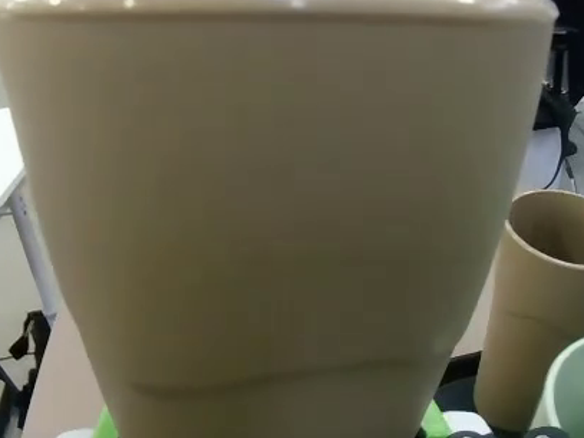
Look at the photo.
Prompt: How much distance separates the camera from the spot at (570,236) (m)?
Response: 0.317

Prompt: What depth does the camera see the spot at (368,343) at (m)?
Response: 0.072

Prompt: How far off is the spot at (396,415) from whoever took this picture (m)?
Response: 0.087

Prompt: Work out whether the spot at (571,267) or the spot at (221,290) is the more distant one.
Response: spot at (571,267)

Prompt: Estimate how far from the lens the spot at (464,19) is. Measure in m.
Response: 0.052

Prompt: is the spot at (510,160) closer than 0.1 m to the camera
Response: yes

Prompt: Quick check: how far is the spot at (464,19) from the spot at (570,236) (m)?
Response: 0.316

